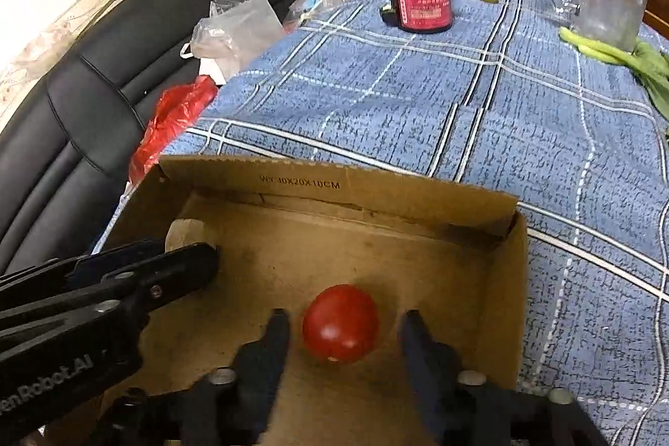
How about the red tomato seen at column 341, row 322, does it exceed 1.2 centimeters across?
[A] No
[B] Yes
Answer: B
In the actual world, the dark jar seen at column 422, row 5 is how far from the tabletop seen at column 501, row 114?
[A] 50.3 centimeters
[B] 14.5 centimeters
[C] 27.0 centimeters
Answer: B
Give the depth of the tabletop seen at column 501, row 114 relative to the camera.
[A] 3.8 centimeters
[B] 31.6 centimeters
[C] 7.7 centimeters
[D] 15.6 centimeters
Answer: D
